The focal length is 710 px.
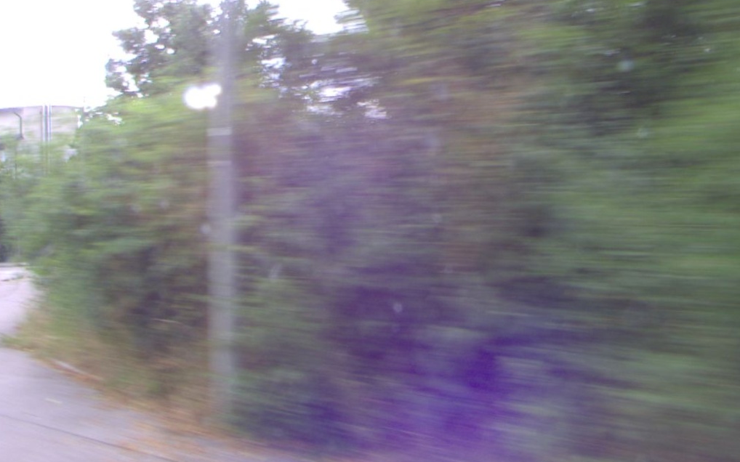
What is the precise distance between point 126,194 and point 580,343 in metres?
3.88

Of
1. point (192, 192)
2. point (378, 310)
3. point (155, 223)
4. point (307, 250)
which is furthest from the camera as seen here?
point (155, 223)

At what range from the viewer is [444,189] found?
13.0 ft

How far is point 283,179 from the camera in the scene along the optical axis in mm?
5159

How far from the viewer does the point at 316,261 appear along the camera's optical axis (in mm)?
4679

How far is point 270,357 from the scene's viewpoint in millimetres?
5138

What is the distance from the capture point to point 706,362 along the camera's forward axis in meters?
3.68

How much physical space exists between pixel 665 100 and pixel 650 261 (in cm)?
275

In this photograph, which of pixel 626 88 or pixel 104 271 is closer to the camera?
pixel 626 88

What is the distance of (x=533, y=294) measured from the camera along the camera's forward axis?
4159 mm

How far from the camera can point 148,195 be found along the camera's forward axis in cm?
573

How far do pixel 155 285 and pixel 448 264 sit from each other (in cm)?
315

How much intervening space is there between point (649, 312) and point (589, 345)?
0.41m

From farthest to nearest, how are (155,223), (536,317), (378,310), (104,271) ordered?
(104,271) → (155,223) → (378,310) → (536,317)

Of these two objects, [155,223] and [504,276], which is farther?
[155,223]

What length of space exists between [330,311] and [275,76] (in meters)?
1.80

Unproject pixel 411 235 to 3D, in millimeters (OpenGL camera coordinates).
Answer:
(257, -30, -4389)

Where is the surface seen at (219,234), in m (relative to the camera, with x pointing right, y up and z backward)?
(-1.06, -0.02, -5.05)

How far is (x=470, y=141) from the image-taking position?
14.8 ft

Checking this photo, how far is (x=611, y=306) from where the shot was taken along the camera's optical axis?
3.70 m

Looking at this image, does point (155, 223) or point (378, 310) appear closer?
point (378, 310)

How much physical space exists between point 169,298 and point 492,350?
3.13m

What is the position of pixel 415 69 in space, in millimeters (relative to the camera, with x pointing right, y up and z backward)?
(381, 1303, -5988)
